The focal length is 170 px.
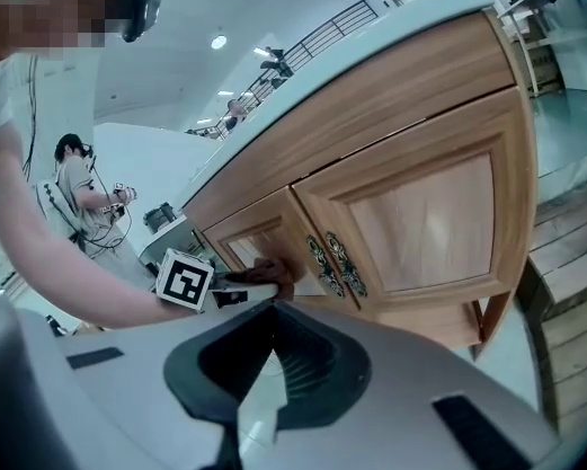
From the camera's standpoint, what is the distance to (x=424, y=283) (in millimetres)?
215

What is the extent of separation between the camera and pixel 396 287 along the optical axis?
0.242 meters

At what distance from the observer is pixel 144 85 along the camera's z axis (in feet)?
7.881

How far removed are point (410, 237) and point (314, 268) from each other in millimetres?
149

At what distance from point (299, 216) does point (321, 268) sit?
9.5 centimetres

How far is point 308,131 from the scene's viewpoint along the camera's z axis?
15.5cm

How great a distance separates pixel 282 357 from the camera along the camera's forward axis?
98 millimetres

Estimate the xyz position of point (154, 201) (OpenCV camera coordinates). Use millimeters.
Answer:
(-2744, -634, 2708)

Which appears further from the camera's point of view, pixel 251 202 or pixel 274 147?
pixel 251 202

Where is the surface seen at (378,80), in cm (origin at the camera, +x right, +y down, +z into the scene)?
(7.6, -12.8, 10.5)

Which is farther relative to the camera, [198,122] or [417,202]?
[198,122]

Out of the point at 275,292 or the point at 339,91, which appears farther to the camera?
the point at 275,292

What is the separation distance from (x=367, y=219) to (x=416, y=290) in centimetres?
14.2

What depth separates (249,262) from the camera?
1.183 ft

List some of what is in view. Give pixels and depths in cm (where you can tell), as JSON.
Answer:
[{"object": "handles", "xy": [326, 269], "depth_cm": 26.5}, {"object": "wooden cabinet", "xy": [425, 219], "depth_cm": 16.6}, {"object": "white desk", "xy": [368, 50]}]

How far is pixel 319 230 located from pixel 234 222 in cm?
15.0

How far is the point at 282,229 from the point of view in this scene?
0.254 meters

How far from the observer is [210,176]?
0.240 meters
